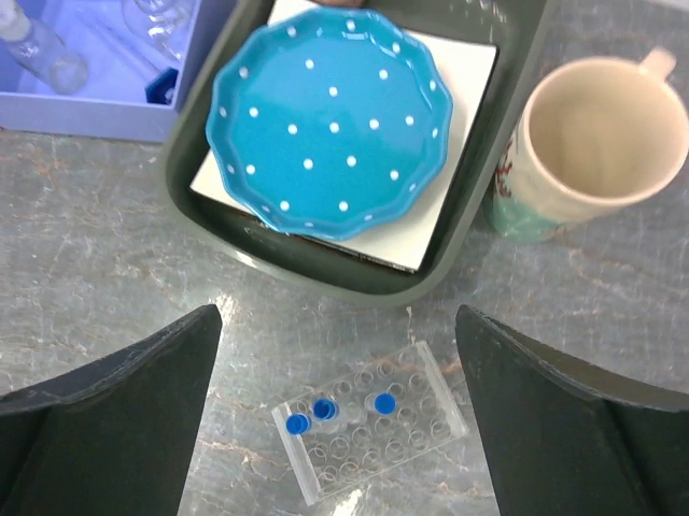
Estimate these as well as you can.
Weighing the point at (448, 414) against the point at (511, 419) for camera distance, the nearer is the point at (511, 419).
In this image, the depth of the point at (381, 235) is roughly 0.344 m.
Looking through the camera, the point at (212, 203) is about 0.380 m away.
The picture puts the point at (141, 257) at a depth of 0.396 m.
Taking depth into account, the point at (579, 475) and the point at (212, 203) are 0.356 m apart.
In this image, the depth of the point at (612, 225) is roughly 0.366 m.
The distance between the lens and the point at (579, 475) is 0.074 m.
